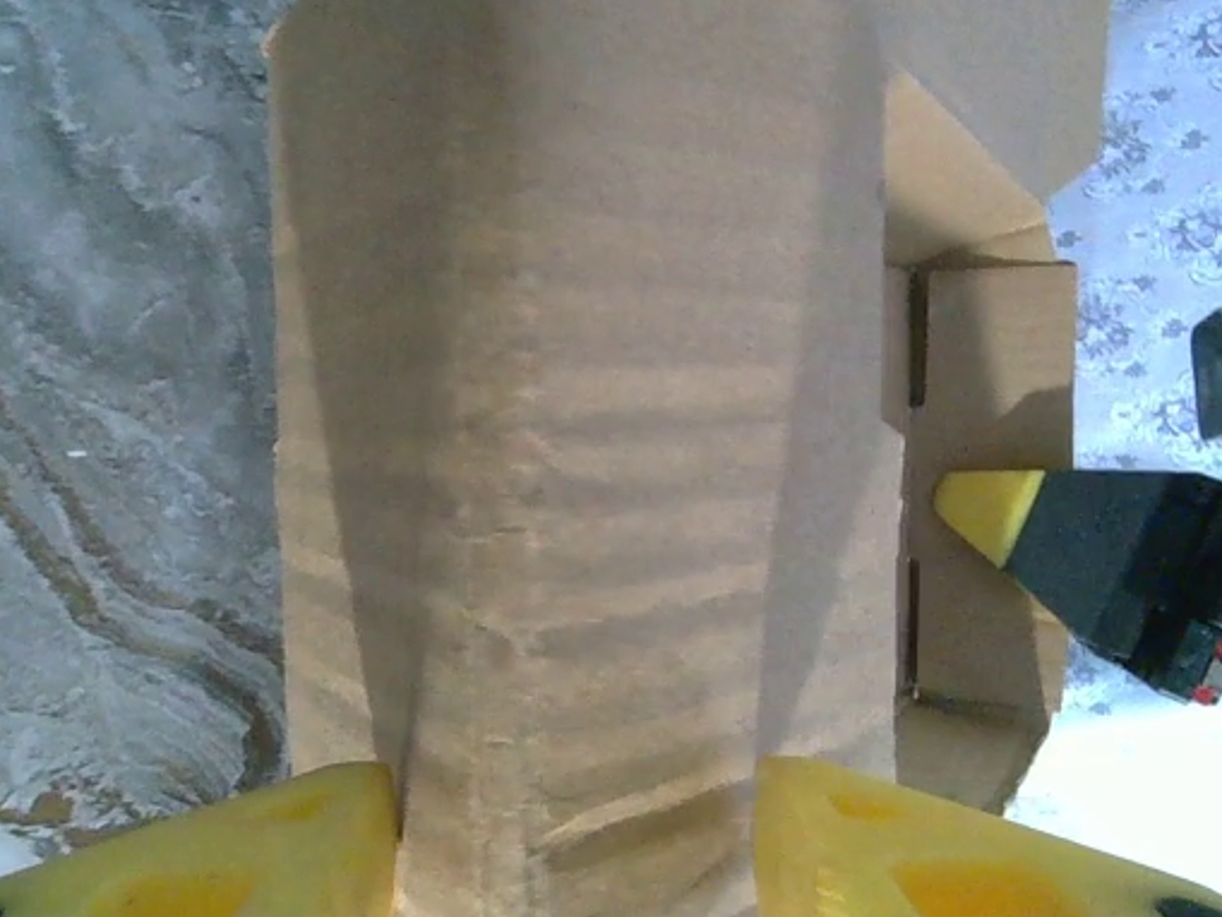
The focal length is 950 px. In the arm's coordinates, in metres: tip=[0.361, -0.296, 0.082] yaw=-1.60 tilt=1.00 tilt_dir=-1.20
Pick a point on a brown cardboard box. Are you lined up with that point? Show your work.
Brown cardboard box: at (589, 457)
Where the gripper would land if it went straight down: (570, 812)
Offset right in the picture ≈ -0.004 m
Offset up in the picture ≈ 0.036 m
Picture right, in the arm's axes = (cos(yaw), sin(yaw)) = (cos(-1.60), sin(-1.60)) = (-0.029, -1.000)
Picture up, in the arm's axes = (-sin(yaw), cos(yaw)) = (1.000, -0.029)
Move = offset right × picture right + offset up × picture up = -0.004 × (-0.029, -1.000) + 0.036 × (1.000, -0.029) = (0.036, 0.003) m
Goal = tip + move = (0.361, -0.296) + (0.036, 0.003) = (0.397, -0.293) m
Distance to move = √(0.036² + 0.003²) = 0.036 m
Lined up (within 0.02 m)? 0.036 ≥ 0.02, so no
